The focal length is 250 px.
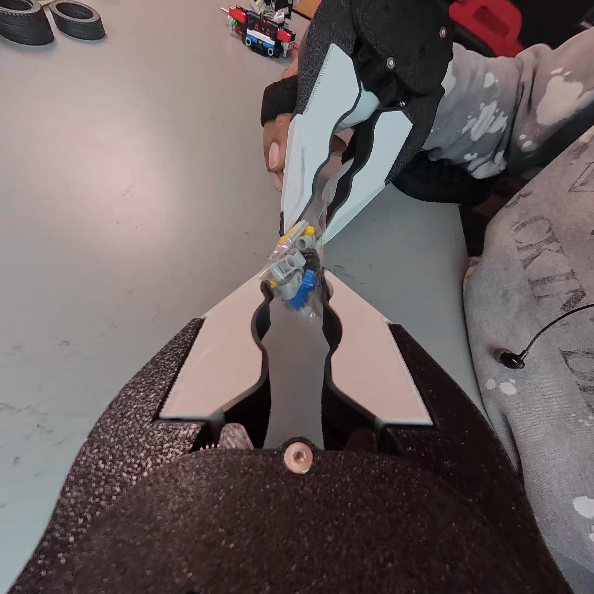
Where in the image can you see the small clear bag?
(294, 270)

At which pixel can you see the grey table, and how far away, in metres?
[112, 192], 0.196 metres

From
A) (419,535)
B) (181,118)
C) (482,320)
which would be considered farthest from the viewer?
(181,118)

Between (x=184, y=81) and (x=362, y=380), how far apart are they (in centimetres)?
37.1

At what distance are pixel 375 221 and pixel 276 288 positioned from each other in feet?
0.636

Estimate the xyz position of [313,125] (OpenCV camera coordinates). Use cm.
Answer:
(0.9, -9.5, 13.7)

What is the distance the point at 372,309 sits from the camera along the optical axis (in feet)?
0.334

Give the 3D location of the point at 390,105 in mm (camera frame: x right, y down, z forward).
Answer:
(60, -122, 159)

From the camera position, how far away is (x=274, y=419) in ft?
0.520

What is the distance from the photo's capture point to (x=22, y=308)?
145 mm

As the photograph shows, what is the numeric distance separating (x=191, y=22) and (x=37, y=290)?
1.373 ft

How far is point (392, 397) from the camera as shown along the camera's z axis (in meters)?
0.068

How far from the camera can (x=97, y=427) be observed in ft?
0.200

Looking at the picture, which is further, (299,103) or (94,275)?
(94,275)

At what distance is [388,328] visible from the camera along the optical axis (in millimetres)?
92

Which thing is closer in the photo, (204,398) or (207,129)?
(204,398)

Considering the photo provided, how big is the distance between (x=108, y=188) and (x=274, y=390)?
0.659 feet

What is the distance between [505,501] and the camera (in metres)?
0.049

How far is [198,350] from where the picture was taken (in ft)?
0.269
